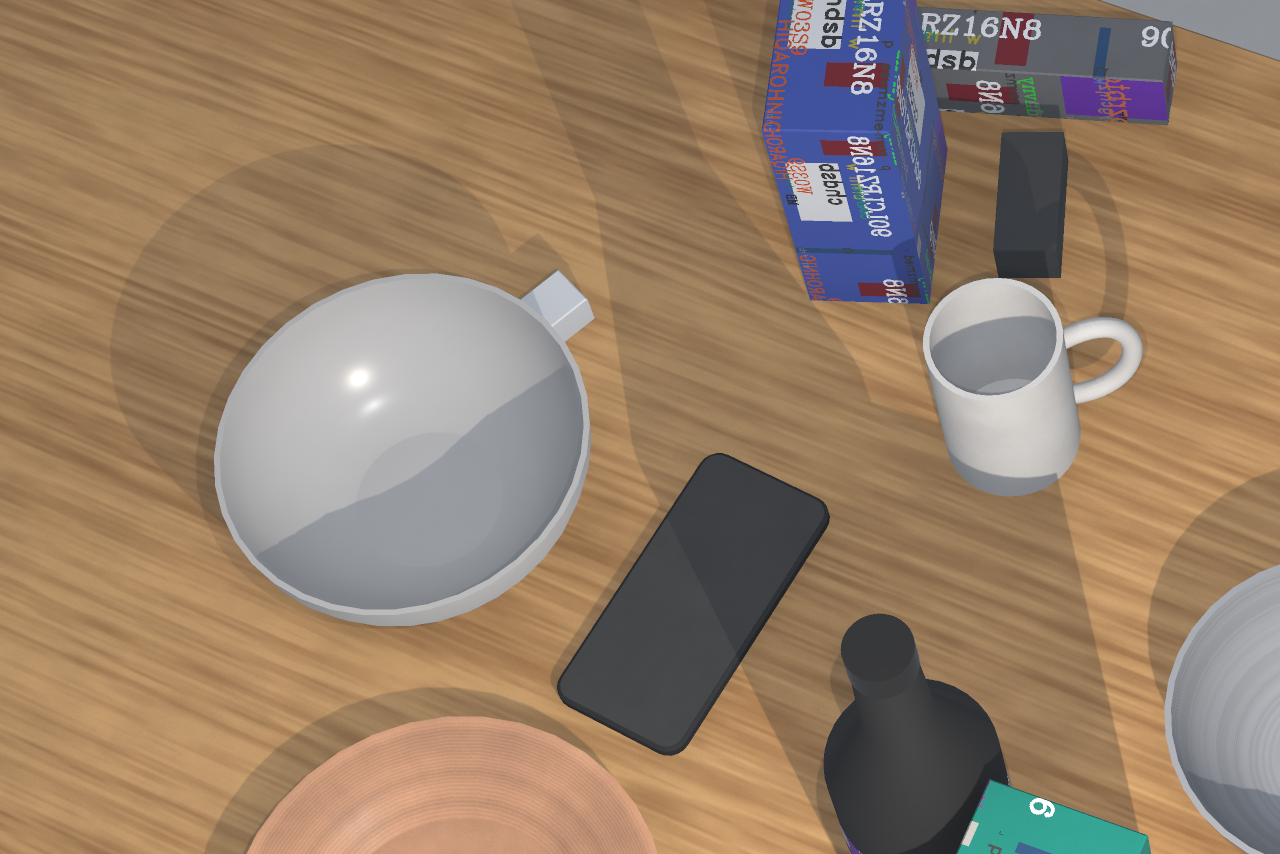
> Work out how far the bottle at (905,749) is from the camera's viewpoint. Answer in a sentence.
The camera is separated from the bottle at (905,749) by 5.5ft.
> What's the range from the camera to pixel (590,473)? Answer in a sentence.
The camera's distance to pixel (590,473) comes out to 6.7ft.
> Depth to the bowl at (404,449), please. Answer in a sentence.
Relative to the camera, the bowl at (404,449) sits at a depth of 6.8ft.
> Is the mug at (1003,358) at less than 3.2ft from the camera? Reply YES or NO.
NO
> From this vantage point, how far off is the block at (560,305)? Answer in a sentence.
In this image, the depth of the block at (560,305) is roughly 6.8ft.
